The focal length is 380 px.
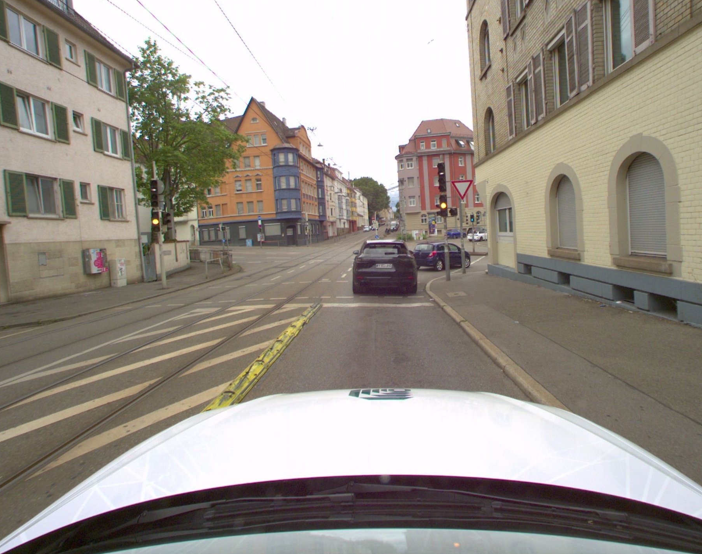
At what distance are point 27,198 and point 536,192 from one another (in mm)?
16776

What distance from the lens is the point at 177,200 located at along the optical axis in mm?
31405

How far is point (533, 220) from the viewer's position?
10.2 m

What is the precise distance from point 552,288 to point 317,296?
6.37m

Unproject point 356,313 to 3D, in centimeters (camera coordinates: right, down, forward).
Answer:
(15, 77, 831)

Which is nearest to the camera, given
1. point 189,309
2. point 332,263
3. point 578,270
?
point 578,270

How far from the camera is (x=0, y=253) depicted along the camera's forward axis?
13.0 metres

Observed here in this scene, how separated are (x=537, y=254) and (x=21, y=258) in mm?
16653

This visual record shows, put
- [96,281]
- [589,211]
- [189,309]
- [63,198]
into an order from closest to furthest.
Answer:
[589,211]
[189,309]
[63,198]
[96,281]

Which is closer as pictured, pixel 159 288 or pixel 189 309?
pixel 189 309

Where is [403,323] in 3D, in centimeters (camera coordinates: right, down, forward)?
(104, 87, 734)

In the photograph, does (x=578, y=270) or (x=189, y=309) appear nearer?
(x=578, y=270)

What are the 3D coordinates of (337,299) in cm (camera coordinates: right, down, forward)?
(-34, 60, 1054)

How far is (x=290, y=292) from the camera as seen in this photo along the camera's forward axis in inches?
496

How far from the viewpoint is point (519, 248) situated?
1132 cm

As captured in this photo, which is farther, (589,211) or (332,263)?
(332,263)

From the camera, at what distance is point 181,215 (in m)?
33.0

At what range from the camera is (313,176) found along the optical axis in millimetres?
69113

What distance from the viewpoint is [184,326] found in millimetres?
7953

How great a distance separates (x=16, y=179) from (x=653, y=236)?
1805cm

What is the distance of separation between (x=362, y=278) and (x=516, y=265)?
16.5ft

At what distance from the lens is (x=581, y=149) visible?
7404 mm

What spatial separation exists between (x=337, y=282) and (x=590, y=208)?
9.27 m
